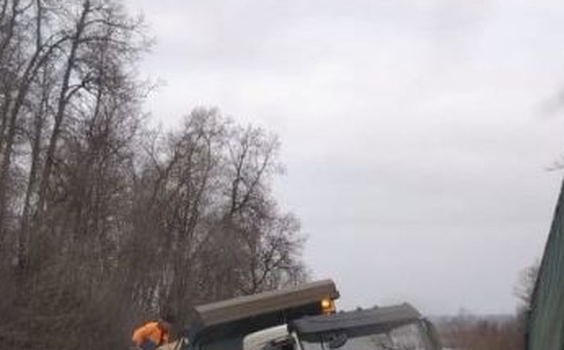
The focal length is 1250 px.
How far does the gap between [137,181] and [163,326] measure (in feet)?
75.7

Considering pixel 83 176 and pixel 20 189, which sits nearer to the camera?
pixel 20 189

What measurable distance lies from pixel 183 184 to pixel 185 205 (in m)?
2.03

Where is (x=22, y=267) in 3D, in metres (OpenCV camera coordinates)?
(-5.76, 2.07, 27.98)

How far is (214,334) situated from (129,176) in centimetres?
2543

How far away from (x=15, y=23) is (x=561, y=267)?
2885 cm

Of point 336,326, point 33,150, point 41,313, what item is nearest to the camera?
point 336,326

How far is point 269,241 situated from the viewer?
61329mm

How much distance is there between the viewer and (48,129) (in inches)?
1500

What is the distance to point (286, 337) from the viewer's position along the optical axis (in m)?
15.0

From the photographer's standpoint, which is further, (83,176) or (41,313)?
(83,176)

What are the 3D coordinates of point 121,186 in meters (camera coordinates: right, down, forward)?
(-4.95, 0.36, 38.92)

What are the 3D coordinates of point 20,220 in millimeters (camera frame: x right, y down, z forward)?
(-6009, 1061, 29066)

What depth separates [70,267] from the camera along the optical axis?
29.4 meters

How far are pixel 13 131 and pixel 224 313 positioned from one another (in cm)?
1919

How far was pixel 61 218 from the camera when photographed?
30752 mm

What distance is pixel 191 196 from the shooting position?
52929 millimetres

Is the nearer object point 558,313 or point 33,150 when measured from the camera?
point 558,313

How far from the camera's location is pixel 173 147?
5624cm

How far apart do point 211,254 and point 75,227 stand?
13.0 meters

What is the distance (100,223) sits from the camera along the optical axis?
35959 mm

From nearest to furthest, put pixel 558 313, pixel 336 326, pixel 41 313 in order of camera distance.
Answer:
1. pixel 558 313
2. pixel 336 326
3. pixel 41 313

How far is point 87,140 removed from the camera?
128 ft
